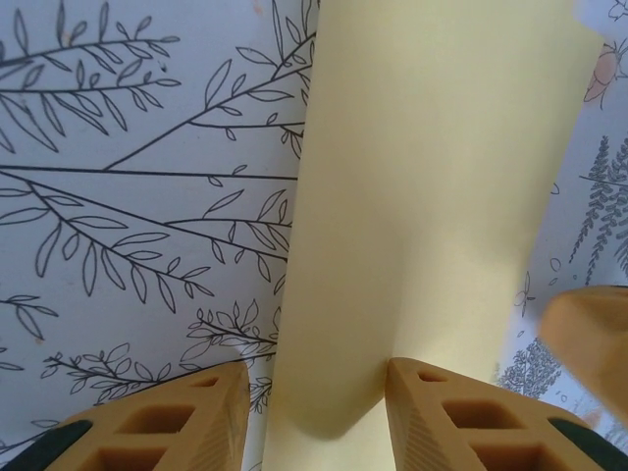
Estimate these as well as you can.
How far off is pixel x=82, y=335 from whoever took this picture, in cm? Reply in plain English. Relative to the camera, pixel x=82, y=335 sits at a depth of 7.2 cm.
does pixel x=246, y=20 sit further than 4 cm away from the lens Yes.
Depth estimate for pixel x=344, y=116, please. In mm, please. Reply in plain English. From the viewpoint of this photo, pixel x=344, y=116 is 82 mm away.
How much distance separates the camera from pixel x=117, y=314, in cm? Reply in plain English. Pixel x=117, y=314 lies at roughly 7.4 cm from the camera.
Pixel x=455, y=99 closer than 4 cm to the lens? No.
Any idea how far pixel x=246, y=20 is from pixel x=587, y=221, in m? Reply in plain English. Between pixel x=246, y=20 and pixel x=587, y=221, the distance is 0.148 m.
